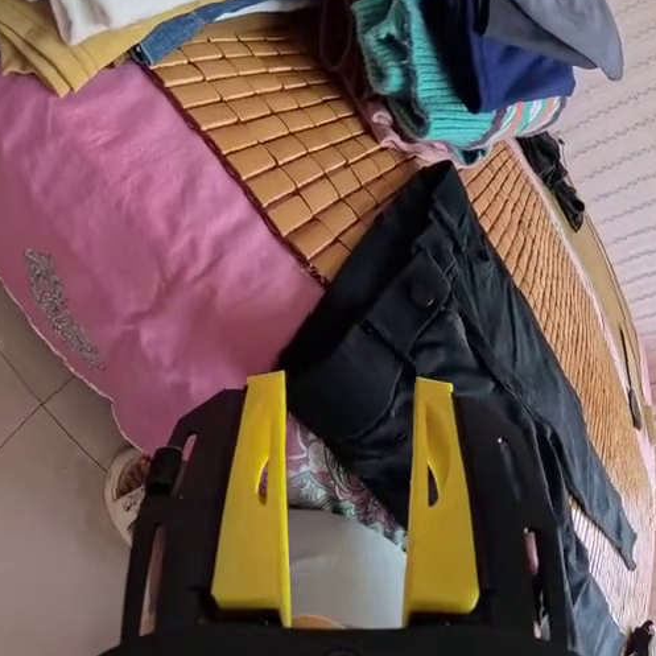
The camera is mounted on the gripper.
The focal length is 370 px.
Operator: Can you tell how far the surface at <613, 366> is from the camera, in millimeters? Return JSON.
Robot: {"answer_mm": 960}
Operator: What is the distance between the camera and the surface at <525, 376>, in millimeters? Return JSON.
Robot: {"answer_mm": 428}
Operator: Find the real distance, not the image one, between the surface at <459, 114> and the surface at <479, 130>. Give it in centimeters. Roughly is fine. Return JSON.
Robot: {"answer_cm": 4}
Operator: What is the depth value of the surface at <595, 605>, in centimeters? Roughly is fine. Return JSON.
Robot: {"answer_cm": 44}
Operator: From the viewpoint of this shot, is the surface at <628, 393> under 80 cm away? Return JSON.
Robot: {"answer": false}
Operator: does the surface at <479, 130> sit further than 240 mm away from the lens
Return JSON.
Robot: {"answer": true}
